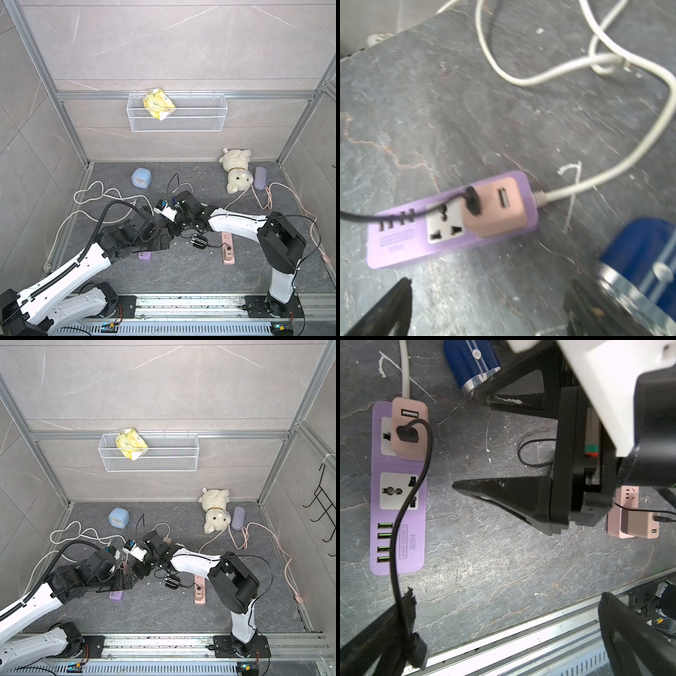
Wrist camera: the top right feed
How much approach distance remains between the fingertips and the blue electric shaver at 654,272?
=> 2.8 centimetres
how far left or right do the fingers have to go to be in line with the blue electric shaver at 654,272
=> right by 10.8 centimetres
